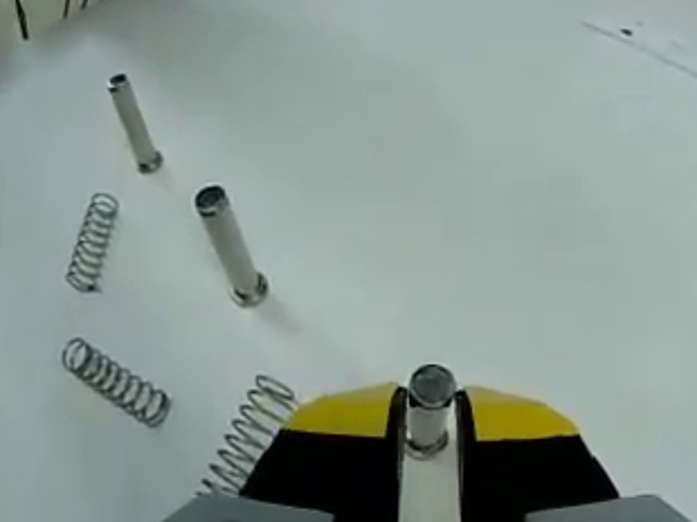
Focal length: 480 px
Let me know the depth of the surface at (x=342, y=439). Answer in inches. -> 3.5 in
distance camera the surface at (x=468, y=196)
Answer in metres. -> 0.227 m
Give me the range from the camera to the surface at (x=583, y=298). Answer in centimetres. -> 18.8 cm
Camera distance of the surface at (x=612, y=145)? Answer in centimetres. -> 24.2 cm
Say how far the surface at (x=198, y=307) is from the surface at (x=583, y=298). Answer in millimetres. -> 167 mm
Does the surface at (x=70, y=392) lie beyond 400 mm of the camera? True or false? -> False
